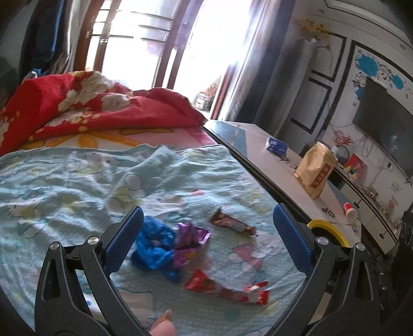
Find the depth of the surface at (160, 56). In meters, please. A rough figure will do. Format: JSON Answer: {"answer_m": 1.23}
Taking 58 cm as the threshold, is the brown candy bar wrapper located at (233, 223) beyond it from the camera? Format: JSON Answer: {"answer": false}
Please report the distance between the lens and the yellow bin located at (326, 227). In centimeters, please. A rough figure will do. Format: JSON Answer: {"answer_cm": 41}
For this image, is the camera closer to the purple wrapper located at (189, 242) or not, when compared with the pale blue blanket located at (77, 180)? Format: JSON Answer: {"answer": true}
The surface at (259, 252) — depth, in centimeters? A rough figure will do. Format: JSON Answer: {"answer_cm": 22}
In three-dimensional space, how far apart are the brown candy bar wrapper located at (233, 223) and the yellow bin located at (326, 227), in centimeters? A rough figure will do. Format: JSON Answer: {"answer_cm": 43}
